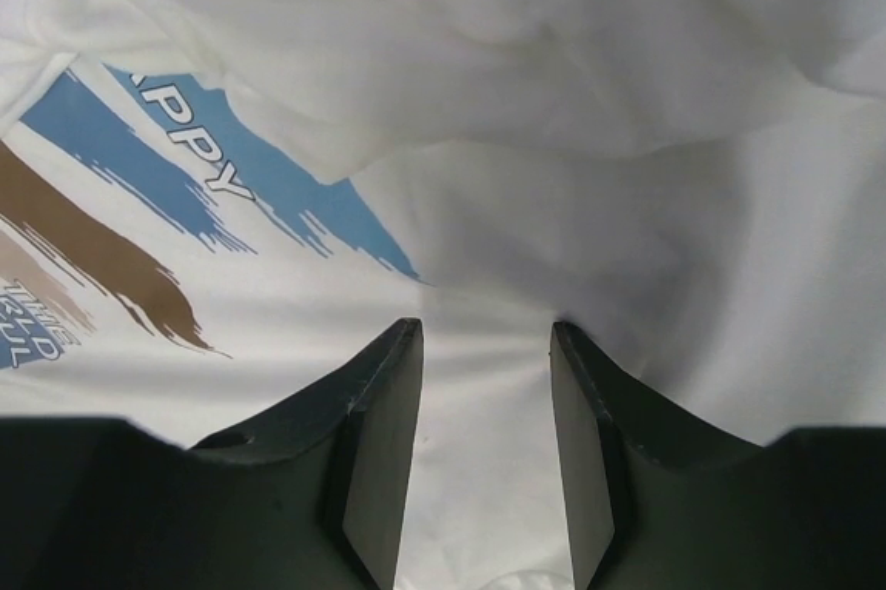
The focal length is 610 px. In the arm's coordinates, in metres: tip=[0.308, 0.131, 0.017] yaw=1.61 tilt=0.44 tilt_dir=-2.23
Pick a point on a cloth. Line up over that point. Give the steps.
Cloth: pixel (669, 120)
Where the gripper would land: (492, 318)
Offset right in the picture ≈ 0.035 m
Offset up in the picture ≈ 0.058 m
Picture right, in the arm's axes = (cos(yaw), sin(yaw)) = (cos(1.61), sin(1.61)) = (-0.039, 0.999)
Picture up, in the arm's axes = (-sin(yaw), cos(yaw)) = (-0.999, -0.039)
Move = offset right · picture right + offset up · picture up = 0.035 · (-0.039, 0.999) + 0.058 · (-0.999, -0.039) = (-0.059, 0.033) m
New position = tip + move = (0.308, 0.131) + (-0.059, 0.033) = (0.249, 0.164) m
Distance to move = √((-0.059)² + 0.033²) = 0.068 m
Lined up before moving (within 0.02 m)? 0.068 ≥ 0.02, so no
